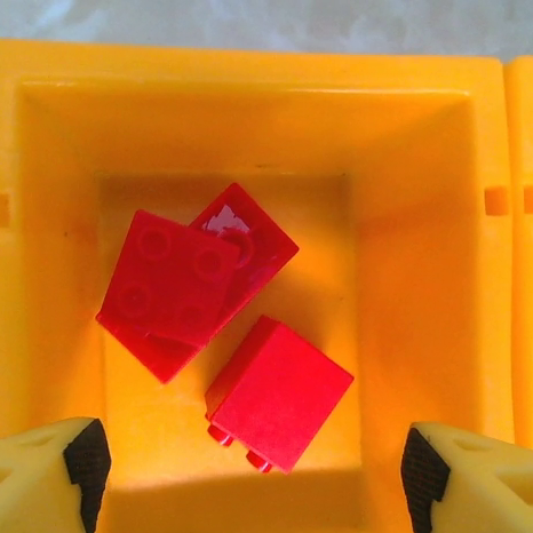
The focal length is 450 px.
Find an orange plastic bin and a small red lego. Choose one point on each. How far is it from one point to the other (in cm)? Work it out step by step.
Orange plastic bin: at (374, 157), depth ≈ 14.8 cm
Small red lego: at (270, 400), depth ≈ 14.3 cm
Offset across the image ≈ 8.6 cm
Depth offset = 14.8 − 14.3 = 0.5 cm
Distance = √(offset across the image² + depth offset²) = √(8.6² + 0.5²) = 8.6 cm
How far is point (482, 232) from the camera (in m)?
0.106
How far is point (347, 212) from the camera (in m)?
0.177
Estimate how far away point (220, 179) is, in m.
0.168
